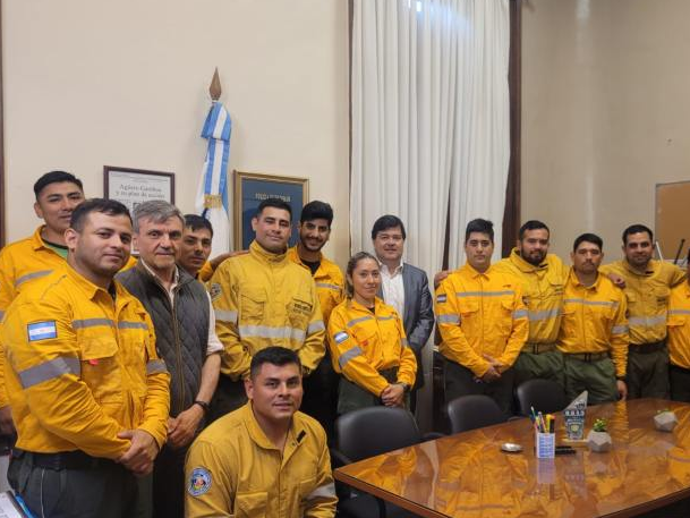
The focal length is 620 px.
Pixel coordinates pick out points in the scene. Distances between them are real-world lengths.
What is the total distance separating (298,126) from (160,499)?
2.59 m

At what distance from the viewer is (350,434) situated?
115 inches

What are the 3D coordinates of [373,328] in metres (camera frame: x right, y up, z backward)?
(0.16, -0.39, -3.49)

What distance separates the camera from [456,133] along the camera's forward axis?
17.3 feet

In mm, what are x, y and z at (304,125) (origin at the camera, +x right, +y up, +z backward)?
(-286, 944, -4364)

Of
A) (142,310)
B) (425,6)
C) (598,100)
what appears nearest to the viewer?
(142,310)

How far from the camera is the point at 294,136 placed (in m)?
4.31

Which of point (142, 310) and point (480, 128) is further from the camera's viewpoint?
point (480, 128)

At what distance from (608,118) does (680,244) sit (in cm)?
143

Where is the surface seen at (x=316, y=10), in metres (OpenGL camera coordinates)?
(-0.20, 1.78, -4.43)

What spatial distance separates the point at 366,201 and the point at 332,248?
443mm

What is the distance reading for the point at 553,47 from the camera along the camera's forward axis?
6150 millimetres

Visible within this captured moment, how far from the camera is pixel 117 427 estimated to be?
2091mm

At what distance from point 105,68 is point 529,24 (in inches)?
163

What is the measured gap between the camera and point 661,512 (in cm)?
271

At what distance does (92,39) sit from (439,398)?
3416mm

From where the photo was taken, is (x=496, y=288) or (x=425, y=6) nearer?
(x=496, y=288)

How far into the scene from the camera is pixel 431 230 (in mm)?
4975

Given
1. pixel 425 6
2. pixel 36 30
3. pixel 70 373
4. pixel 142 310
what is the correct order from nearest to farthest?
pixel 70 373
pixel 142 310
pixel 36 30
pixel 425 6

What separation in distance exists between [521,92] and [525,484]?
4.50m

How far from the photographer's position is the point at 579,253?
424cm

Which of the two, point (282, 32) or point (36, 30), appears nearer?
point (36, 30)

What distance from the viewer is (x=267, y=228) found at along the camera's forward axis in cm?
326
